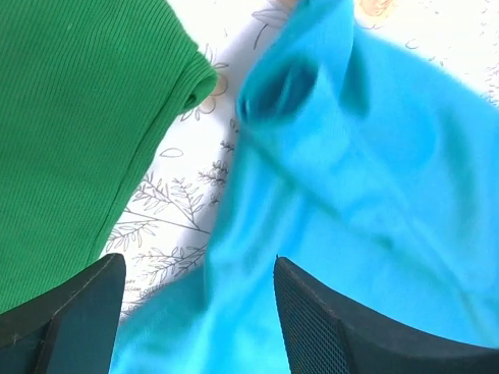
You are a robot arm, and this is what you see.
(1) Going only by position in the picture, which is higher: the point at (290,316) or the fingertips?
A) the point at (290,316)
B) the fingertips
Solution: B) the fingertips
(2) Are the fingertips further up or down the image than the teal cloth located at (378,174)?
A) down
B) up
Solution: A) down
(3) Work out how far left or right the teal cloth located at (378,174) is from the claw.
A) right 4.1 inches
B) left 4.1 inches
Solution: A) right 4.1 inches
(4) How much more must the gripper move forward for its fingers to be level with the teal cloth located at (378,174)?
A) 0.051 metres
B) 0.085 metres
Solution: B) 0.085 metres
